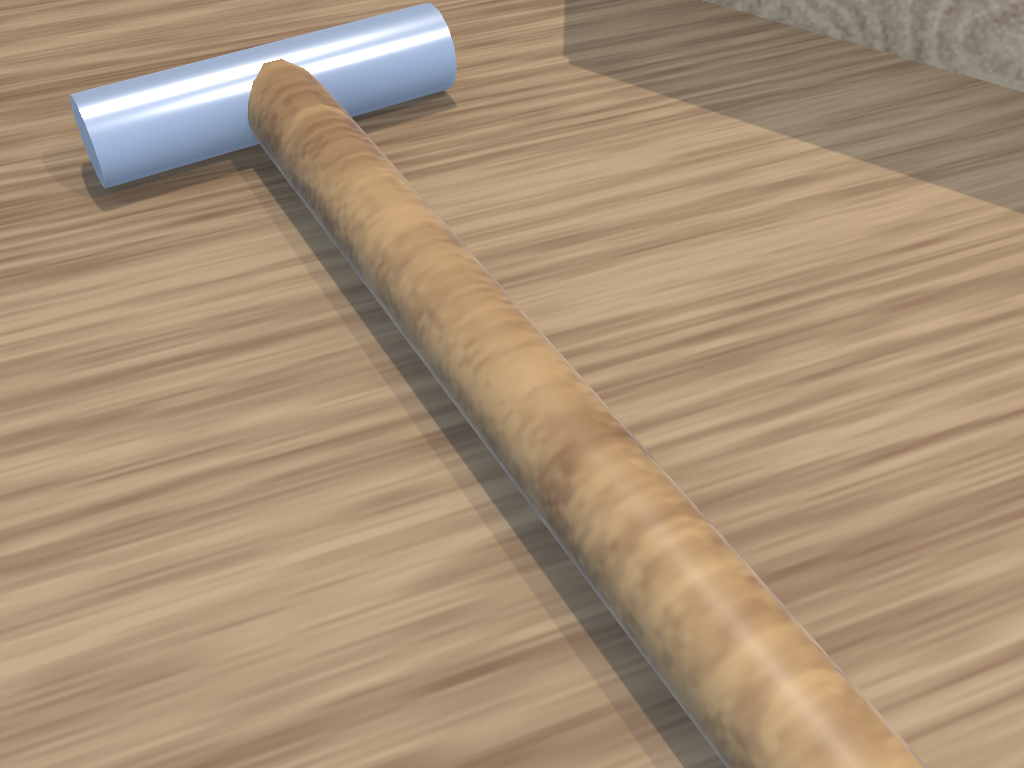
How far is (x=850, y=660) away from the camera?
0.203 m

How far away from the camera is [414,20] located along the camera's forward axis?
1.078ft

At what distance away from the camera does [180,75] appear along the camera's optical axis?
0.305m

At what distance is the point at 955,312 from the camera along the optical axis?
27.2cm

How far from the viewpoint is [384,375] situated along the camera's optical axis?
257 millimetres

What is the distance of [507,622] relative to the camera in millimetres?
209

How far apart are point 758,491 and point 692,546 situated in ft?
0.154

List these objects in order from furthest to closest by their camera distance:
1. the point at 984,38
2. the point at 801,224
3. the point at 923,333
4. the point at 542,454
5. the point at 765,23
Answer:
the point at 765,23
the point at 984,38
the point at 801,224
the point at 923,333
the point at 542,454

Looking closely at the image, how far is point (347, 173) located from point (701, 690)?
15.8 centimetres

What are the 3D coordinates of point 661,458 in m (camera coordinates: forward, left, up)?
(0.238, -0.033, -0.016)

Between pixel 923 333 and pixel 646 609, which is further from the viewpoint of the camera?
pixel 923 333

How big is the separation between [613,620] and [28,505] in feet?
0.410

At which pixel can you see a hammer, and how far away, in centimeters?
(505,377), 22.2 centimeters

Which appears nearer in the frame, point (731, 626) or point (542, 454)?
point (731, 626)

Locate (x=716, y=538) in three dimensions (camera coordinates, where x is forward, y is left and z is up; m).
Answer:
(0.194, -0.037, -0.028)

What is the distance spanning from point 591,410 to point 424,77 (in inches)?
6.29

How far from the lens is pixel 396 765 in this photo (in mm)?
188

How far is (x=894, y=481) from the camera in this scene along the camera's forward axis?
233 millimetres
